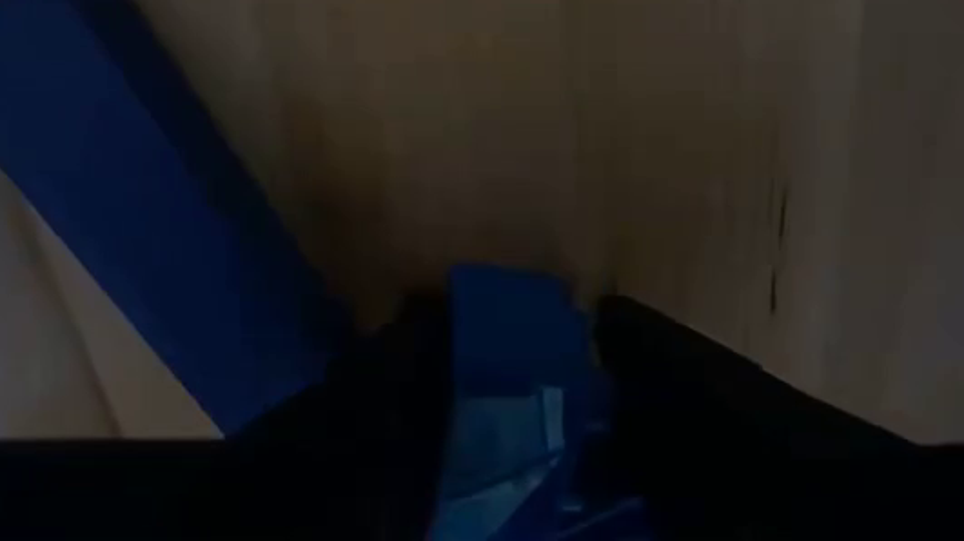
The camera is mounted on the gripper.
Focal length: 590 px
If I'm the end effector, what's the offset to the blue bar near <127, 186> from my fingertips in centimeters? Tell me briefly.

5.7cm to the left, 3.2cm up and 2.0cm back from the fingertips.

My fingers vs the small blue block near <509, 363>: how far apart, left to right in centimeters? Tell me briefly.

0.5cm to the left or so.

